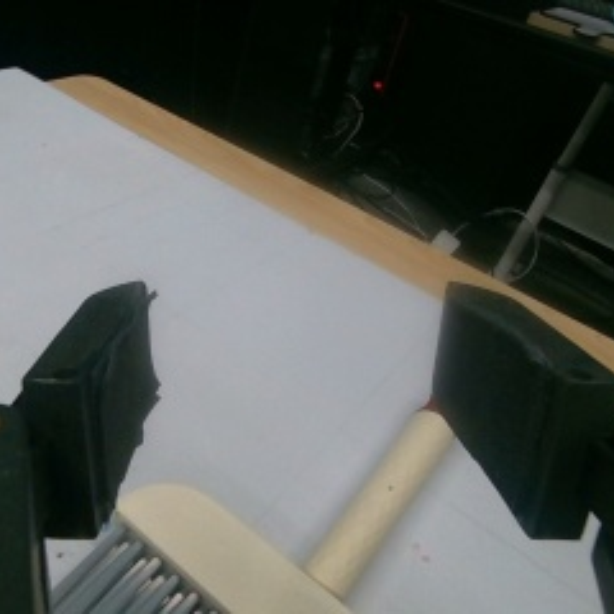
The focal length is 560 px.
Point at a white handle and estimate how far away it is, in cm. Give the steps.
Location: (346, 551)
Edges: (363, 487), (401, 514)
Size in the image = √((401 − 363)² + (514 − 487)²) = 47 px
Actual size ≈ 1.9 cm
Depth = focal length × actual size ÷ size in the image = 560 × 1.9 ÷ 47 = 22.6 cm
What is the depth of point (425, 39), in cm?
171.2
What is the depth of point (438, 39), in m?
1.666
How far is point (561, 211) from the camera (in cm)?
150.6
